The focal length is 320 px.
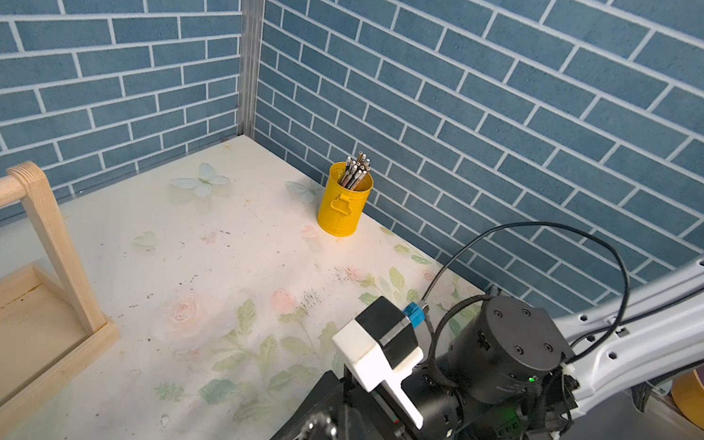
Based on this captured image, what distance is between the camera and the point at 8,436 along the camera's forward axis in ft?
0.99

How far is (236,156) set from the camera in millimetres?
761

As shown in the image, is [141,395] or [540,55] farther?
[540,55]

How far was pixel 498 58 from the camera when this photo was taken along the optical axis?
53.6cm

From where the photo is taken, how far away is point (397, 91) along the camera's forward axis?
63.8 cm

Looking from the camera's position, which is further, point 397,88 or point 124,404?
point 397,88

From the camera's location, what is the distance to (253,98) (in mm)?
810

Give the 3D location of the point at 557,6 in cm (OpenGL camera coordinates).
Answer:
(29.0, 28.1, -47.7)

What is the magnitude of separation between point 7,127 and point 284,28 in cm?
50.8

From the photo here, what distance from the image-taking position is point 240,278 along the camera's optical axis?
1.718 feet

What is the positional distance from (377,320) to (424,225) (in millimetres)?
549

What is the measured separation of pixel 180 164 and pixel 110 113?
0.494 ft

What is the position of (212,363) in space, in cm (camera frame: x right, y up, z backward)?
(-19.2, -18.5, -41.7)

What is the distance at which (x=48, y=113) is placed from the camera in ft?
1.57

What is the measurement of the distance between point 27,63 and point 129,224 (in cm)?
24.6

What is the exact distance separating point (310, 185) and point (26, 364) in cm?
55.9

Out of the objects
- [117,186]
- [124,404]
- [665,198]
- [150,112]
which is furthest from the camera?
[150,112]

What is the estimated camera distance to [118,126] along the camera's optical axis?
1.908ft

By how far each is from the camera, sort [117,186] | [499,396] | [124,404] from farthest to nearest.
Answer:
[117,186], [124,404], [499,396]

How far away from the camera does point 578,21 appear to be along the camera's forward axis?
47.3 centimetres

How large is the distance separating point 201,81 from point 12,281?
1.599 feet

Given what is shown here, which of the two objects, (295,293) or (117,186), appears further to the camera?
(117,186)

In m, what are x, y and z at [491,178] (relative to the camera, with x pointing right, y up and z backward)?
(0.265, 0.072, -0.620)
